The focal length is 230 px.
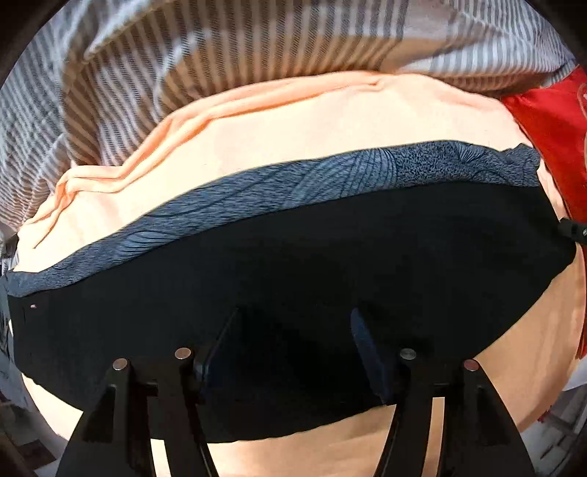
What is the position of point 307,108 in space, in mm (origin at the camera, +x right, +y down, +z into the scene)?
(13, -122, 172)

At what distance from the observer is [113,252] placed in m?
0.170

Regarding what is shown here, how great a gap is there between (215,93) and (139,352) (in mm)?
243

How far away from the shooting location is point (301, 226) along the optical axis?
0.151 metres

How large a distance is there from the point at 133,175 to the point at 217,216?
0.129m

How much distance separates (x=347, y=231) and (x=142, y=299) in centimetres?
17.4

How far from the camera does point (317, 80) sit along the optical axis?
0.540 feet

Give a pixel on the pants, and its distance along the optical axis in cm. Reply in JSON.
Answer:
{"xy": [312, 257], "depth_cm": 14.4}

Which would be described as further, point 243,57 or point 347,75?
point 347,75

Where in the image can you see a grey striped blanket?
(239,48)

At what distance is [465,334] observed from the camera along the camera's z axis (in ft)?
0.392

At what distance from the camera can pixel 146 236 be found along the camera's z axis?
0.167 metres

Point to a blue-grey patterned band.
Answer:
(330, 176)

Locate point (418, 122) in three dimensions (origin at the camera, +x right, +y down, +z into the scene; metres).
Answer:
(0.112, -0.112, 0.157)

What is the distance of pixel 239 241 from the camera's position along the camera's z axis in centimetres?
15.4

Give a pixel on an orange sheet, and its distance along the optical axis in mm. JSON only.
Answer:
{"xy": [293, 121], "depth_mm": 171}

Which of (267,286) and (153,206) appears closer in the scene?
(267,286)

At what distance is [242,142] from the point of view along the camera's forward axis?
0.558ft

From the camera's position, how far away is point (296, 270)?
0.143m

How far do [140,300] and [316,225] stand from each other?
15.8cm
